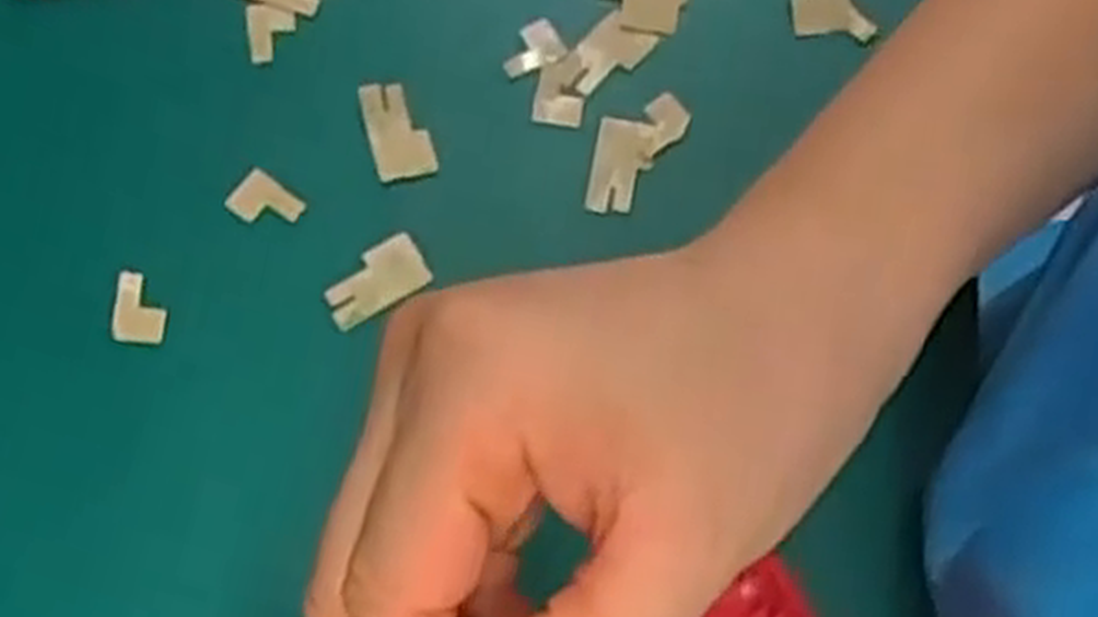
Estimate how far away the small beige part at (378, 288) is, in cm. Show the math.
Edge pixels: (329, 311), (422, 252)
Physical span: about 2.9 cm
Span in the image = sqrt((422 - 329)^2 + (311 - 252)^2) = 110 px
Focal length: about 1340 px
Distance = focal length * physical span / span in the image = 1340 * 2.9 / 110 = 35.3 cm
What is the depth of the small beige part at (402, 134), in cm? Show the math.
Edge pixels: (383, 83), (411, 180)
Physical span: about 2.7 cm
Span in the image = sqrt((411 - 383)^2 + (180 - 83)^2) = 101 px
Distance = focal length * physical span / span in the image = 1340 * 2.7 / 101 = 35.8 cm
